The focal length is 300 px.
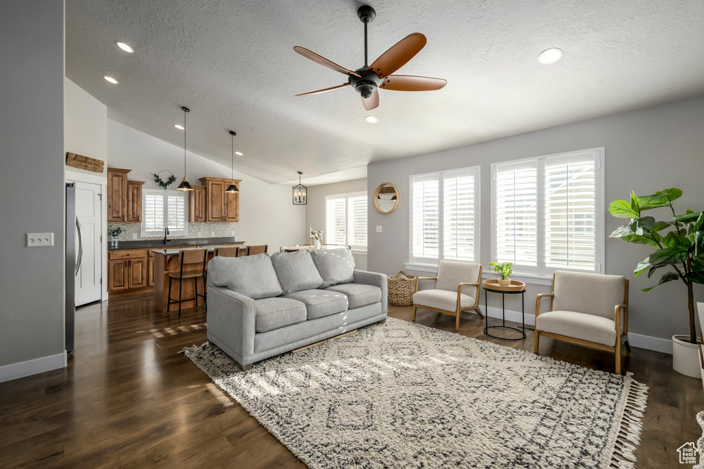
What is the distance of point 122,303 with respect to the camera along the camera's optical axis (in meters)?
5.18

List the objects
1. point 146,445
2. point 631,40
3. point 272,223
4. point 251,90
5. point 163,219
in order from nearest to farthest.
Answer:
point 146,445
point 631,40
point 251,90
point 163,219
point 272,223

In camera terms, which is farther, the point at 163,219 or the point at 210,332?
the point at 163,219

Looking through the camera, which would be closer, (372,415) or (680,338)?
(372,415)

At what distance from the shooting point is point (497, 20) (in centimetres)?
229

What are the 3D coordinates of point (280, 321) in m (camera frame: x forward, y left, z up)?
(2.95, 0.69, -0.84)

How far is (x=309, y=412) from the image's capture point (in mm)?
2141

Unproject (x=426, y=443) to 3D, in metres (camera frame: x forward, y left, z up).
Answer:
(1.83, -0.45, -1.26)

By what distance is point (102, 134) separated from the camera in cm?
529

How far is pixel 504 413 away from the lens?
2.14 meters

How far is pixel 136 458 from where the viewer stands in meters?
1.72

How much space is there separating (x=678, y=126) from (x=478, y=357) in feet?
10.2

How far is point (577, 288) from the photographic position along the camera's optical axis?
3.39m

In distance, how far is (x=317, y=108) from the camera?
4129 mm

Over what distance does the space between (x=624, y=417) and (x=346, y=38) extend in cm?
361

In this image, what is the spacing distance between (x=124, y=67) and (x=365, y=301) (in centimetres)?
437

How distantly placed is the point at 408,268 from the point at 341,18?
3.95 meters

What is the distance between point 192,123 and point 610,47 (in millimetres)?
5828

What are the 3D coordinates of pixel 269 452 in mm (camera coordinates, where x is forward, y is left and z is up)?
(1781, 485, -1279)

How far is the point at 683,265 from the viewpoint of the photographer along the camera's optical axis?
2828 mm

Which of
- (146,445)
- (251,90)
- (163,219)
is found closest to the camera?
(146,445)

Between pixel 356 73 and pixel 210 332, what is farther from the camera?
pixel 210 332

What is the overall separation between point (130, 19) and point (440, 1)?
2981 mm
